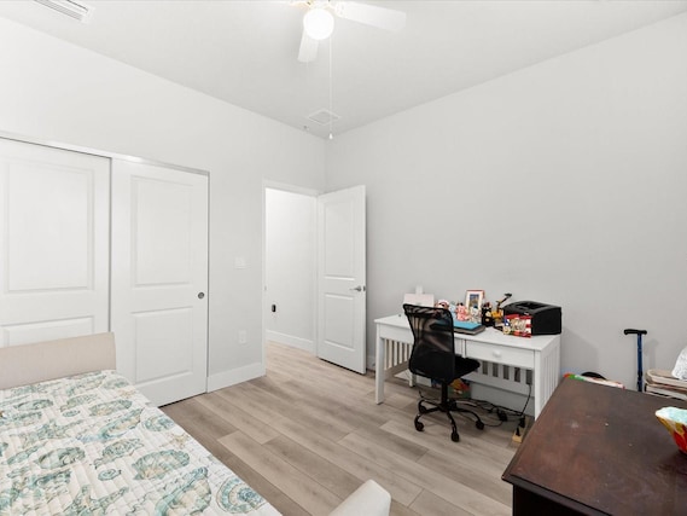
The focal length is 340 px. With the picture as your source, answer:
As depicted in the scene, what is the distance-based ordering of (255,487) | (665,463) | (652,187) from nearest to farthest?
1. (665,463)
2. (255,487)
3. (652,187)

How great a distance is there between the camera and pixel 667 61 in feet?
7.14

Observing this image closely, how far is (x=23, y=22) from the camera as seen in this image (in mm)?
2278

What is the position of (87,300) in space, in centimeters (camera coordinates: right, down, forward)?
(-195, 32, 259)

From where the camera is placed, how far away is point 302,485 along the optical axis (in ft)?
6.25

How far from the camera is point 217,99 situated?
10.9ft

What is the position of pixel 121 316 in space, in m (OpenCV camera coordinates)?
(-1.80, 0.47, 2.74)

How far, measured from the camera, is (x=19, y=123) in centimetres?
231

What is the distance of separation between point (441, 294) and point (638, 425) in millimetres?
2270

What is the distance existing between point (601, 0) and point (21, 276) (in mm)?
4131

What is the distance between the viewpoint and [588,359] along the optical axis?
2.46 m

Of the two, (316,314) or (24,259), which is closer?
(24,259)

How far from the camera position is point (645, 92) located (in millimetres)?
2249

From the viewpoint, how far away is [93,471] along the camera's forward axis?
1.14 metres

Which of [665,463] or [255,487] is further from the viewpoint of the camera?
[255,487]

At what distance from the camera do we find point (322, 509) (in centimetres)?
172

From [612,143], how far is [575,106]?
39cm

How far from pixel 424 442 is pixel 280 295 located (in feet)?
10.6

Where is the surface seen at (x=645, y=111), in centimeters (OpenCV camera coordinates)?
(204, -99, 225)

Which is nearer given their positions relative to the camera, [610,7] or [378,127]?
[610,7]

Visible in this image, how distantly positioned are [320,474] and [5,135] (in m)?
2.98

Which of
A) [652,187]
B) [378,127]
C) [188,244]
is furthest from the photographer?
[378,127]

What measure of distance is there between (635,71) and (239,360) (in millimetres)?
4038
